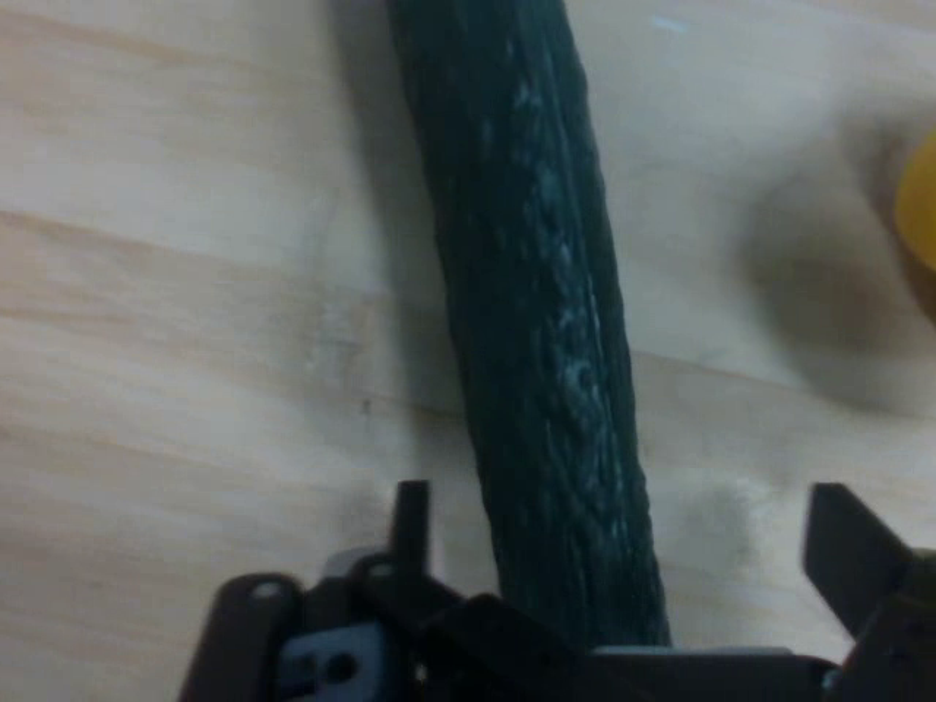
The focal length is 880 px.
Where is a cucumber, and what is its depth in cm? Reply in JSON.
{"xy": [495, 88], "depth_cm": 18.7}
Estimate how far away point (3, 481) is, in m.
0.209
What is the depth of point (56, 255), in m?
0.213
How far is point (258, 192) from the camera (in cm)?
21.8
